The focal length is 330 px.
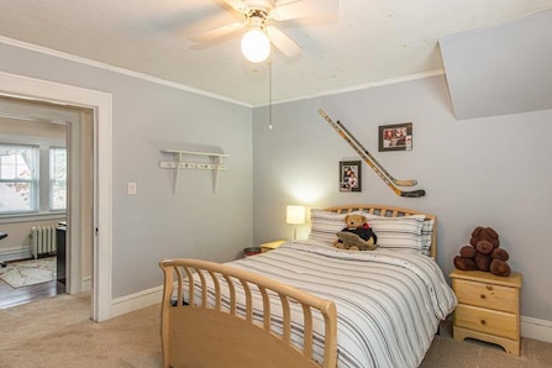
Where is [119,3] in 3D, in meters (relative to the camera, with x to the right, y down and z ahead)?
(-0.98, -1.14, 2.13)

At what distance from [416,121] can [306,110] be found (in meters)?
1.41

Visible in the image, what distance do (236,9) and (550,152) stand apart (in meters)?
2.79

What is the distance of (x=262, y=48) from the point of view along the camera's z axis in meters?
1.80

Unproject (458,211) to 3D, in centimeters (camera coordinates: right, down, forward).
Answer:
(180, 27, 314)

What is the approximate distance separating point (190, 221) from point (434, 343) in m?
2.85

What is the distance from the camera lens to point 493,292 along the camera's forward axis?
2.58m

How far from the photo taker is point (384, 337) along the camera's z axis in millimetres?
1769

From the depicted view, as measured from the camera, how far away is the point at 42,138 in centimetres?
650

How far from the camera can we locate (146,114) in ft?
12.0

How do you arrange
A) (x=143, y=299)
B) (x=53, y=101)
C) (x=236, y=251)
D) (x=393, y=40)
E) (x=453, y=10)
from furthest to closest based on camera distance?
(x=236, y=251), (x=143, y=299), (x=53, y=101), (x=393, y=40), (x=453, y=10)

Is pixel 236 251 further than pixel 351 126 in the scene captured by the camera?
Yes

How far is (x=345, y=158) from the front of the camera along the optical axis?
390 centimetres

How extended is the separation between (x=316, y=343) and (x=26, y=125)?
667 centimetres

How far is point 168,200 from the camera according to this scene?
3.88 metres

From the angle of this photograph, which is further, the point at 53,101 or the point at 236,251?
the point at 236,251

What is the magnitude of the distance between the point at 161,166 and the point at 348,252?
2.24 metres

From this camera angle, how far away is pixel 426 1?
1.98 metres

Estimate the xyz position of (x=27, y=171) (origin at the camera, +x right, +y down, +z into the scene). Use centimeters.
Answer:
(-458, -25, 652)

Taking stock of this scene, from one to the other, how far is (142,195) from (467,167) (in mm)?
3326

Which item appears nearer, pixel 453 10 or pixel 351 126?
pixel 453 10

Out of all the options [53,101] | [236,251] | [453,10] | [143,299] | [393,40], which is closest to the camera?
[453,10]

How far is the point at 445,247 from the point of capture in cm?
321
